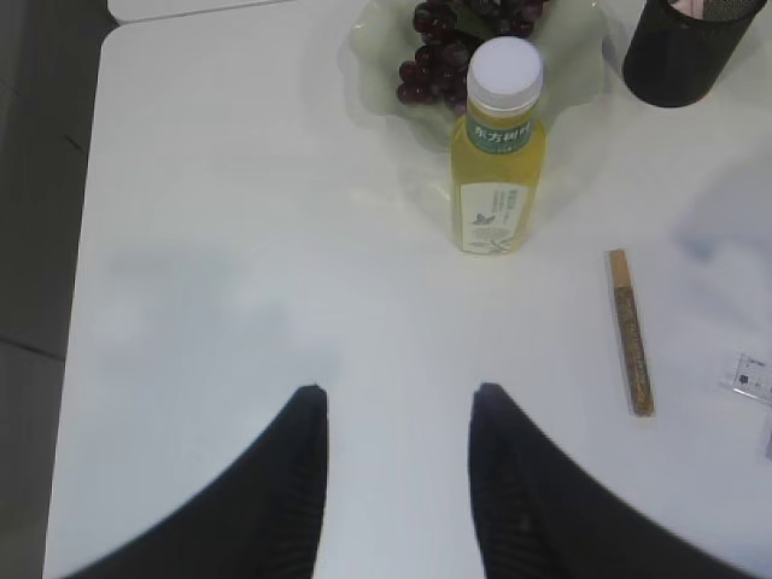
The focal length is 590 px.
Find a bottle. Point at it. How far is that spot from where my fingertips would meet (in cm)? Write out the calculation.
Where the fingertips would meet: at (397, 425), depth ~ 12.0 cm
Bottle: at (499, 141), depth ~ 35.5 cm
Forward = object depth - fingertip depth = 35.5 - 12.0 = 23.5 cm
Right of the fingertips ~ 6.6 cm
Down from the fingertips ~ -10.8 cm
Distance = sqrt(forward**2 + right**2 + down**2) = sqrt(23.5**2 + 6.6**2 + (-10.8)**2) = 26.7 cm
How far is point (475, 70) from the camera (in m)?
0.323
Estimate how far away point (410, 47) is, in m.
0.556
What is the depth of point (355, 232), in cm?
51.8
